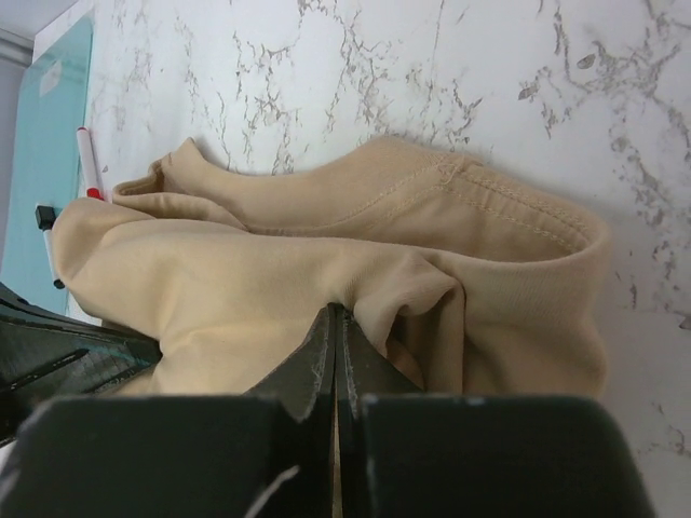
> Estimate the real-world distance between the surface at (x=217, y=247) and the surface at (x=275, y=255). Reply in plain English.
A string stretched from the surface at (x=217, y=247) to the surface at (x=275, y=255) would measure 30 mm.
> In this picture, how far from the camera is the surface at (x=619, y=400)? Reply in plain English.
Relative to the camera, the surface at (x=619, y=400) sits at a depth of 106 mm.
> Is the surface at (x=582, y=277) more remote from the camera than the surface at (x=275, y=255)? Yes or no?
No.
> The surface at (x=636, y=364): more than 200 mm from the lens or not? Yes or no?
No.
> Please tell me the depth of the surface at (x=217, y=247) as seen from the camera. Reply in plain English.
The distance between the camera and the surface at (x=217, y=247) comes out to 173 mm.
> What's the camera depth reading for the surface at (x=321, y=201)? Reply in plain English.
In camera coordinates, the surface at (x=321, y=201) has a depth of 172 mm.
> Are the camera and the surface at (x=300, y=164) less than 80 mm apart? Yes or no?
No.
